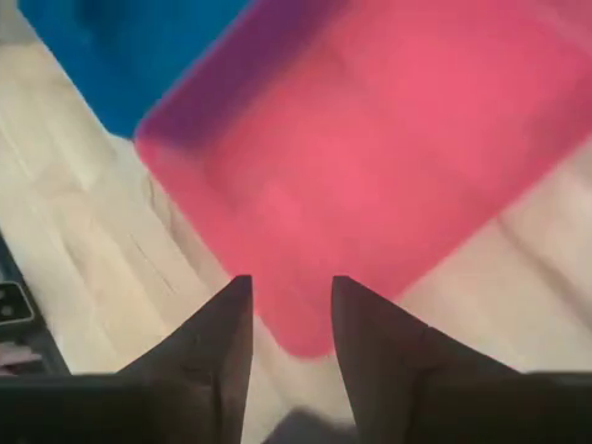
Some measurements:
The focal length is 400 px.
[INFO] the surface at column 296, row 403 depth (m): 0.278
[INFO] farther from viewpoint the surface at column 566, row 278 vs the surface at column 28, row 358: surface at column 28, row 358
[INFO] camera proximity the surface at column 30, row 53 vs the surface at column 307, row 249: surface at column 307, row 249
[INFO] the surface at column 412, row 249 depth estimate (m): 0.269
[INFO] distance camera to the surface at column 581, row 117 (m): 0.252
